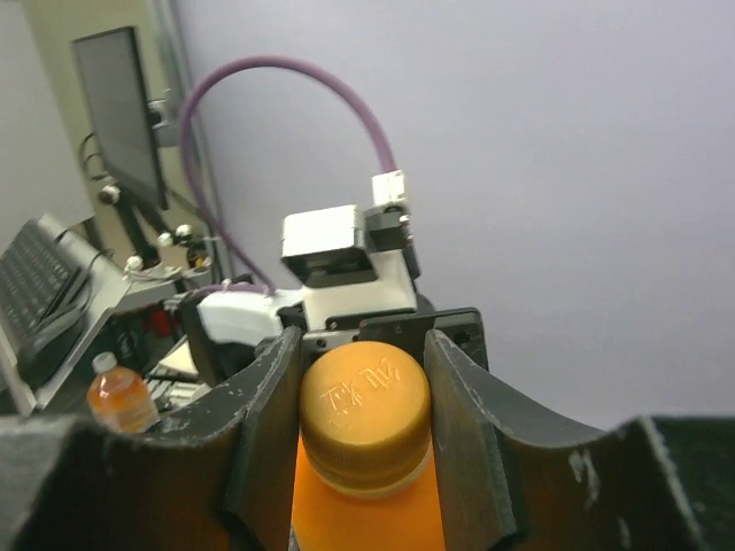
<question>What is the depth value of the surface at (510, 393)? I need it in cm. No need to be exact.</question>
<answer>9 centimeters</answer>
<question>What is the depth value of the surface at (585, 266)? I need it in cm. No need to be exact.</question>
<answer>67 centimeters</answer>
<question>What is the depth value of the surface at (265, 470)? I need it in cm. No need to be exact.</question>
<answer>8 centimeters</answer>
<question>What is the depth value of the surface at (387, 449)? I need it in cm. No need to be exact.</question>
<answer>11 centimeters</answer>
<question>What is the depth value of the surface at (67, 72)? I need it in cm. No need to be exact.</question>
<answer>211 centimeters</answer>
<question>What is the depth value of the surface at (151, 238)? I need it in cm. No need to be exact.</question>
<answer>135 centimeters</answer>
